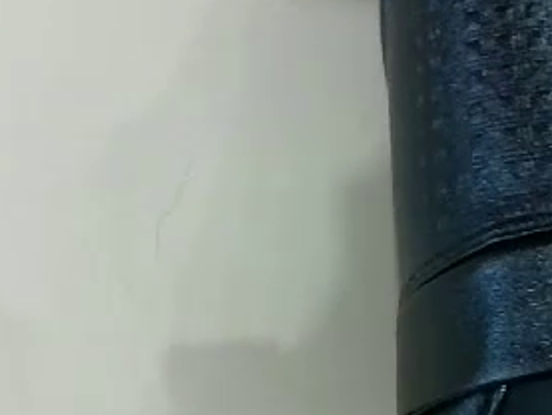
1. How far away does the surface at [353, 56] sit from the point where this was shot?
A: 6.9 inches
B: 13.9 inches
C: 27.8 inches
A
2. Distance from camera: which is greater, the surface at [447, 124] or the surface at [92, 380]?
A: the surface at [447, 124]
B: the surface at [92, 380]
B
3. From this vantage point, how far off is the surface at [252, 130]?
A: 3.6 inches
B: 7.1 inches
B
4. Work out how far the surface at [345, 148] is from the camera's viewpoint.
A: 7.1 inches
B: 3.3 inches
A
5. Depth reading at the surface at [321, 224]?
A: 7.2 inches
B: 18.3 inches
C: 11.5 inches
A
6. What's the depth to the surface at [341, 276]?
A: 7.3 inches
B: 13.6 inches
A
